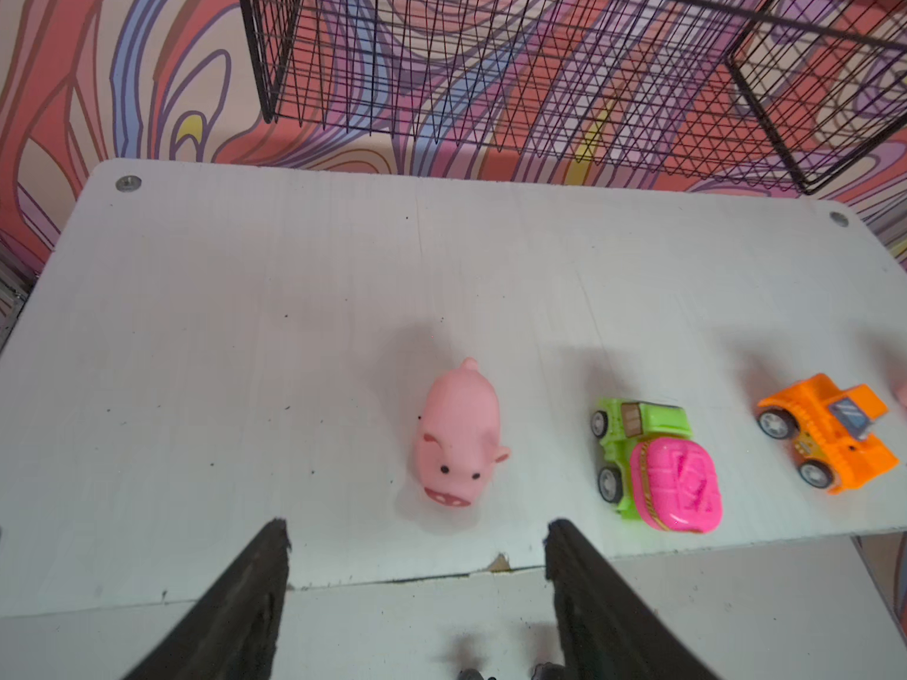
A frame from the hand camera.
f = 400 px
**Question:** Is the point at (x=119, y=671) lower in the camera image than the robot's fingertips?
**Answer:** Yes.

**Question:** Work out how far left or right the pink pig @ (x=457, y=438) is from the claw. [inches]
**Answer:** Maybe 0.6 in right.

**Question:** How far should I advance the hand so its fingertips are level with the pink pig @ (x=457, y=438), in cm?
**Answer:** Estimated 4.5 cm.

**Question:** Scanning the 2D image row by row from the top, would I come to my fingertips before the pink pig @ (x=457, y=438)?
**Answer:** No.

